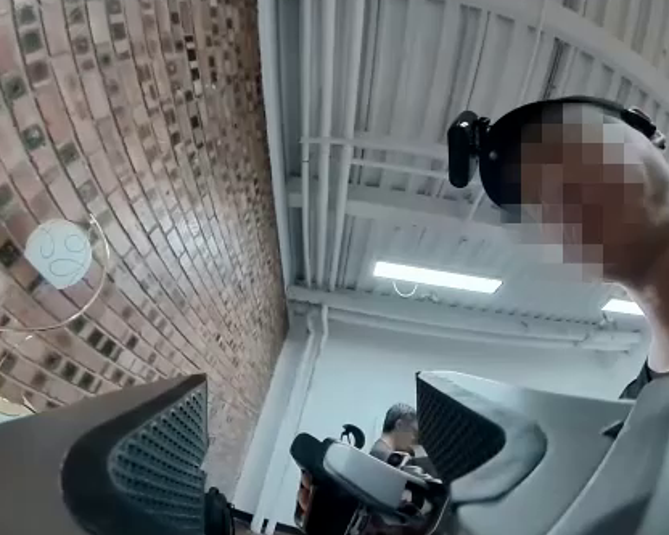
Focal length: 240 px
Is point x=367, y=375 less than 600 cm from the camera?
yep
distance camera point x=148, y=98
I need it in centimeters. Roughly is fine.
approximately 50 cm
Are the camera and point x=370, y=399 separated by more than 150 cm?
yep
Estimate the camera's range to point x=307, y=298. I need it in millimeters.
approximately 2811 mm
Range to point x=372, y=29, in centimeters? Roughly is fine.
approximately 124 cm
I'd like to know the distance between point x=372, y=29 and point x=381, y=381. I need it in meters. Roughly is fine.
approximately 3.42 m
